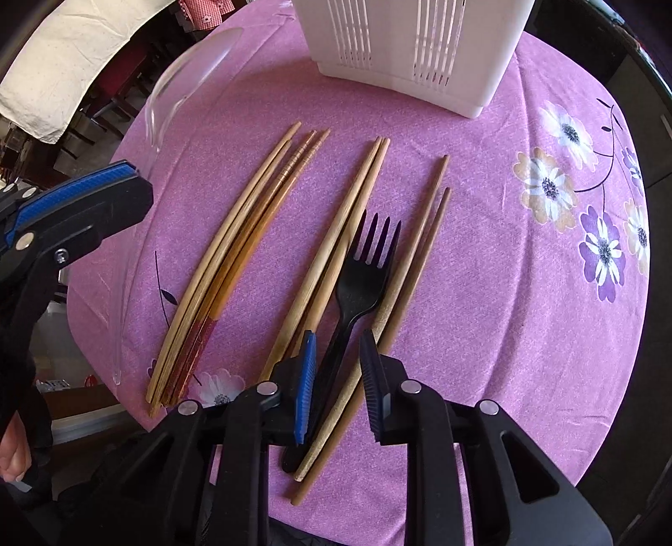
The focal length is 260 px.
- distance camera point <205, 282>
I need it in cm. A rough figure will do. Spell it out.
- fifteen centimetres
- Check which of point <477, 262> and point <199, 292> is farther from the camera.
- point <199, 292>
- Please estimate how far point <181, 431> lies from point <129, 391>. I need it in cm. A rough figure will do. Spell it out.
- eighteen centimetres
- What is the depth value of point <382, 141> in cm? A rough figure will do. Spell it out.
- fifteen centimetres
